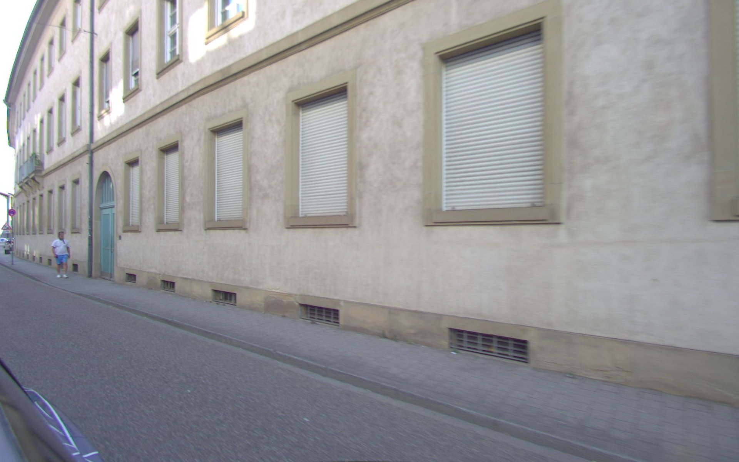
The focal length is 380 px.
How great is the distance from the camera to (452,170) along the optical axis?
5082 mm

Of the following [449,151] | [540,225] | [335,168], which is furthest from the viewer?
[335,168]

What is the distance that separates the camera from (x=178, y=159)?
31.6 feet

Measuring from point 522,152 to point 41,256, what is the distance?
26.3 metres

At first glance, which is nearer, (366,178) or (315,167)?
(366,178)

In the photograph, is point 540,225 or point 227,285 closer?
point 540,225

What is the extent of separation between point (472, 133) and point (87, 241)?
16.0 meters

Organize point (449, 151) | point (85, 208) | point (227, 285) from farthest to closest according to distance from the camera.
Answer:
point (85, 208) → point (227, 285) → point (449, 151)

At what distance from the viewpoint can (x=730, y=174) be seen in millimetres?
3292

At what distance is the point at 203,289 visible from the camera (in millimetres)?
8757

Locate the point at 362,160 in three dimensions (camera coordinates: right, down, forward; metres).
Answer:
(-0.02, -1.03, 5.86)

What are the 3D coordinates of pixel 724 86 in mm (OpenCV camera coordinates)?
(3109, -1202, 3307)

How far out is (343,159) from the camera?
249 inches

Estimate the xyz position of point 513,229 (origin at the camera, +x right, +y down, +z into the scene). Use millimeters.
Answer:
(1741, -1, 4457)

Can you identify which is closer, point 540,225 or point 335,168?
point 540,225

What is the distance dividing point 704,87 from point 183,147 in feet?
31.8

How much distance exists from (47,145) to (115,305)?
17.5 meters

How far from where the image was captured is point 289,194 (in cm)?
688

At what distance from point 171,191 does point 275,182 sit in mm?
4787

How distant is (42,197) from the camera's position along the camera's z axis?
74.4 ft

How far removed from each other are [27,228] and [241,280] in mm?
27749

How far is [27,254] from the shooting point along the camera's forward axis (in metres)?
25.7

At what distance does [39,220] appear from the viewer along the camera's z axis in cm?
2256
